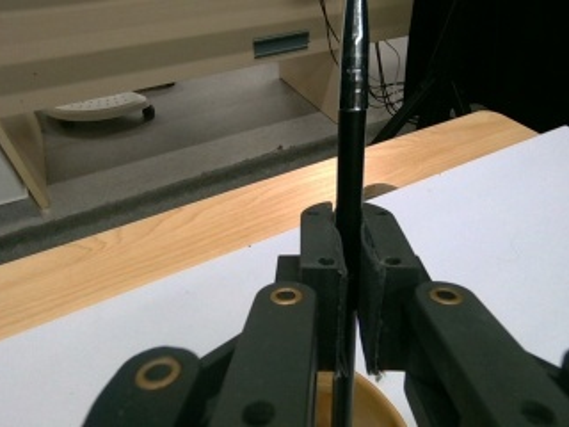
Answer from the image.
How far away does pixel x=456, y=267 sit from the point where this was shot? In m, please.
0.282
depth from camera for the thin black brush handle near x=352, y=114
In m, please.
0.091
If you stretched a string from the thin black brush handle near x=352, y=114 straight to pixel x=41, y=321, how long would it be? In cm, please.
29.1
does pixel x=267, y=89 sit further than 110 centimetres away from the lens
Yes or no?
yes
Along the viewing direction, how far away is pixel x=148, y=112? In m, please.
1.725
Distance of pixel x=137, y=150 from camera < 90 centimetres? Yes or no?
no
